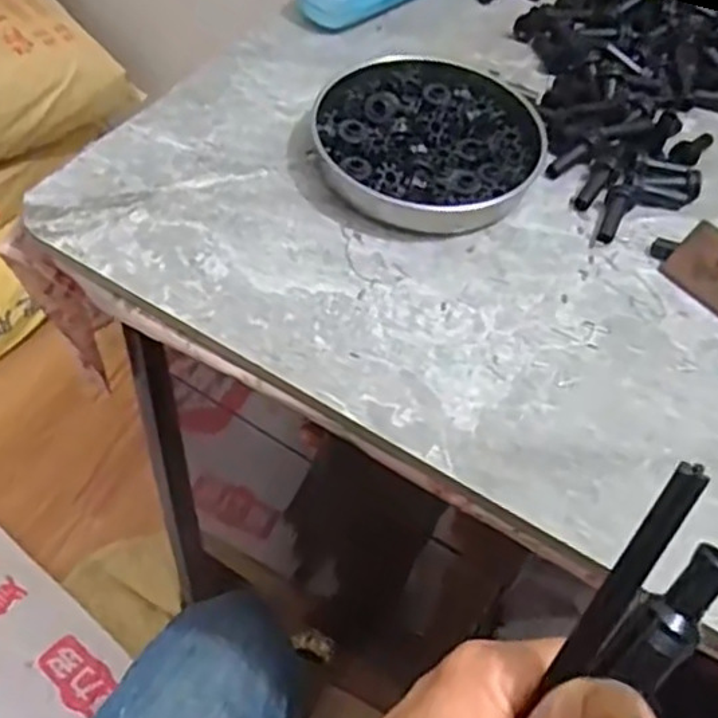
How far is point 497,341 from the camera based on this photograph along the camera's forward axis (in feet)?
1.47

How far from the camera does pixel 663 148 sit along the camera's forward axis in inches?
21.43

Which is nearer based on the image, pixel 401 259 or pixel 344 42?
pixel 401 259

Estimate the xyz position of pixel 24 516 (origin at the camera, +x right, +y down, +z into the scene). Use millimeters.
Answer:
(-478, 224, 1187)

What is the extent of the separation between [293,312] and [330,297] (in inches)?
0.92

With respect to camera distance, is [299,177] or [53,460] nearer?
[299,177]

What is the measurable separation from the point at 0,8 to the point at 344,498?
0.85m

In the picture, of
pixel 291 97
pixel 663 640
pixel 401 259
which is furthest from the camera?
pixel 291 97

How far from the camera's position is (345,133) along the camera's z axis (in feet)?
1.67

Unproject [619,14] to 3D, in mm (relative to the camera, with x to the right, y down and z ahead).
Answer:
(196, -260, 630)

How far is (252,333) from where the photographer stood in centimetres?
43.4

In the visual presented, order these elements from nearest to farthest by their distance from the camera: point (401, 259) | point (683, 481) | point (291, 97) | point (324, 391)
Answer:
point (683, 481)
point (324, 391)
point (401, 259)
point (291, 97)

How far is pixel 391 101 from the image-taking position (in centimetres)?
51.6

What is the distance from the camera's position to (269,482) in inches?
49.09

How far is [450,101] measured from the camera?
53.7 cm

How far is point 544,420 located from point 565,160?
0.657 feet

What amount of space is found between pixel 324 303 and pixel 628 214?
0.666 feet

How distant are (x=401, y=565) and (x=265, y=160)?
66.5 cm

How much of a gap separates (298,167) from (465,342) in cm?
16.2

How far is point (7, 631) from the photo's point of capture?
42.33 inches

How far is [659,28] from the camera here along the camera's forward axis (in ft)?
2.05

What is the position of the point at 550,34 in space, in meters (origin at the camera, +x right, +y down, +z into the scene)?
(0.143, -0.242, 0.621)

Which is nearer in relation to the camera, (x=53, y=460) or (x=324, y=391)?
(x=324, y=391)
